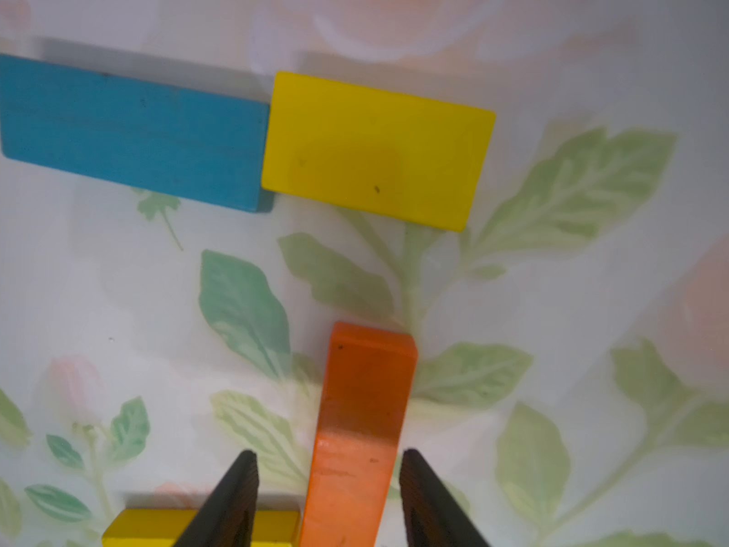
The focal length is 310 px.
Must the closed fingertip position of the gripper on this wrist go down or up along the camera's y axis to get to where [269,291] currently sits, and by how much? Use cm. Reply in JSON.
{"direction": "up", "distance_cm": 4.6}

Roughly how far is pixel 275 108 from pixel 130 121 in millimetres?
47

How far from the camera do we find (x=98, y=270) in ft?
0.373

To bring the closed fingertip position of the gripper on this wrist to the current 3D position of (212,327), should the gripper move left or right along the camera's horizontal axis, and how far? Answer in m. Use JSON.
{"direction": "left", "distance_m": 0.052}

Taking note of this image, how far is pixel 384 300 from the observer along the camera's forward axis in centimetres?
11.3

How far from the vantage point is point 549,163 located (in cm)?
10.2

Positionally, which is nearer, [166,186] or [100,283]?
[166,186]

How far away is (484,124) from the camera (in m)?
0.090

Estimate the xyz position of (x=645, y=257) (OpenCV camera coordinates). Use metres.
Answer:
(0.088, -0.005, 0.108)

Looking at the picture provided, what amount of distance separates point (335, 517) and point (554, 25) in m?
0.169

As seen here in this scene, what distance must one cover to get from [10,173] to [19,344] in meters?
0.073

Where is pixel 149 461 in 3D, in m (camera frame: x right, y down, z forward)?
(-0.105, 0.085, 0.136)

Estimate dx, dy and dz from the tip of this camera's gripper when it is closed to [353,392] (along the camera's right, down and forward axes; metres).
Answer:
(0.006, -0.014, 0.011)

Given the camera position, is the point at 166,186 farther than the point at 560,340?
No

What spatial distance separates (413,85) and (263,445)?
0.465 ft

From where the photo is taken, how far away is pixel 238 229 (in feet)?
0.357

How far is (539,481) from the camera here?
0.129 m

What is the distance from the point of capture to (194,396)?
4.97 inches

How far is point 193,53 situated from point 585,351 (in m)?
0.164

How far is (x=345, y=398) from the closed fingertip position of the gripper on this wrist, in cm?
1.7

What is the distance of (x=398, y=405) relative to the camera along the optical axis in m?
0.106

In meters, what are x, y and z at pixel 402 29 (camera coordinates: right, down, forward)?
(0.011, -0.068, 0.095)

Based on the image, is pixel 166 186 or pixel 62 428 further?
pixel 62 428

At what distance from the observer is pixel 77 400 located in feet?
0.426
